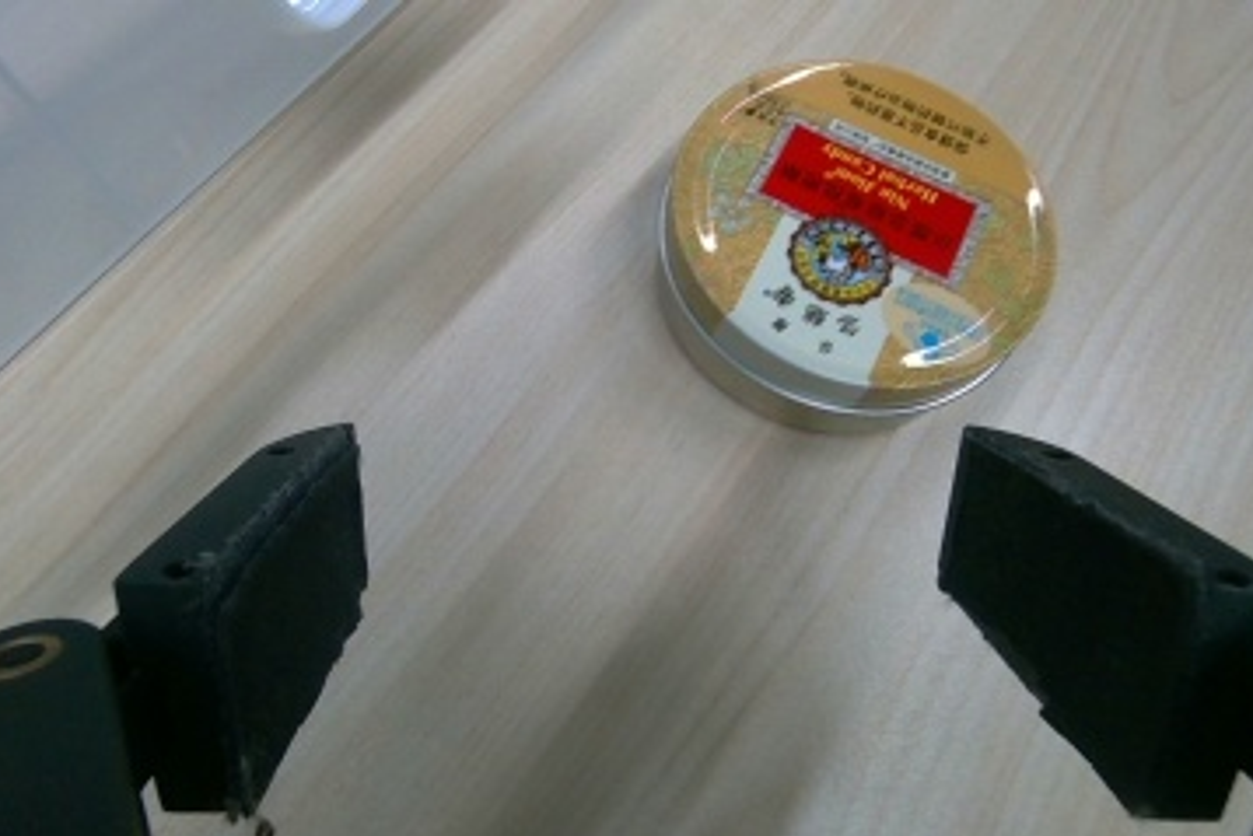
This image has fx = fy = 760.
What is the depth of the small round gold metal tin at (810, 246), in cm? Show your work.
Actual size ≈ 6.9 cm
Endpoints: (663, 246), (1051, 246)
Size in the image = 1051 - 663 = 388 px
Distance = focal length * actual size / size in the image = 760 * 6.9 / 388 = 13.5 cm
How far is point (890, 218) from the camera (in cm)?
13.4
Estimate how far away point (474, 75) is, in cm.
17.1
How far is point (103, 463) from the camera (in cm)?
13.7
